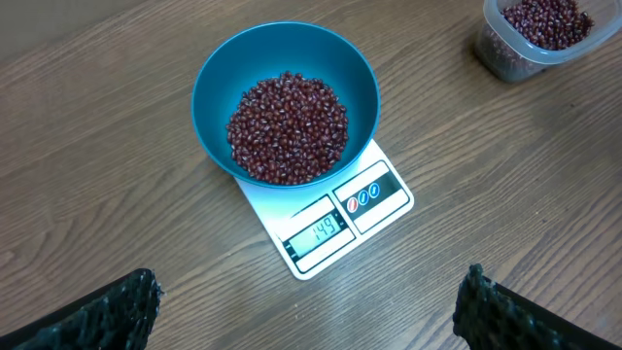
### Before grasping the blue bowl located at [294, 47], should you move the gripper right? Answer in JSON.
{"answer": false}

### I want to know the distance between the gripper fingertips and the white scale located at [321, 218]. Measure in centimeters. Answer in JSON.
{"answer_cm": 23.7}

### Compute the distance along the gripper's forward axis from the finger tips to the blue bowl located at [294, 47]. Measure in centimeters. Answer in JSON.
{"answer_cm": 28.4}

